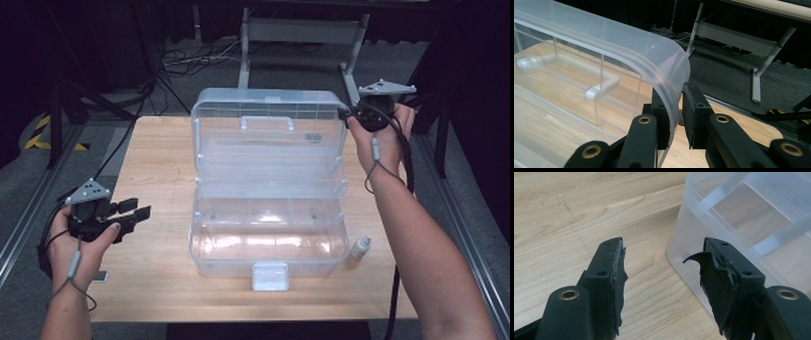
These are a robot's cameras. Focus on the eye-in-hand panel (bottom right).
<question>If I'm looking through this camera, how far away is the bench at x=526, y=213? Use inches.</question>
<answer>11.2</answer>
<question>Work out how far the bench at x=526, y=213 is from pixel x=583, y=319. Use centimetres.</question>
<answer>27.7</answer>
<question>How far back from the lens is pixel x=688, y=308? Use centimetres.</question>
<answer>25.6</answer>
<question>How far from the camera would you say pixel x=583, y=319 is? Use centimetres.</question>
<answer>6.3</answer>
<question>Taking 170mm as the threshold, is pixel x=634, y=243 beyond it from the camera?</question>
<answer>yes</answer>
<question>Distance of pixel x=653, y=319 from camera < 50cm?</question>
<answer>yes</answer>
